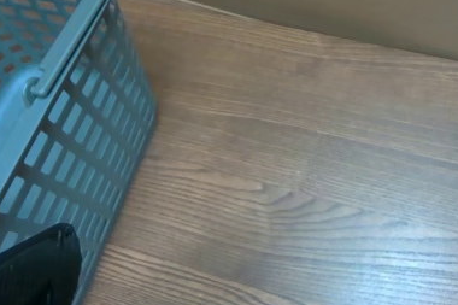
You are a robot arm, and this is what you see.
side shift to align with the teal-grey basket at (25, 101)	0.181 m to the left
approach-axis distance from fingertips to the teal-grey basket	0.179 m
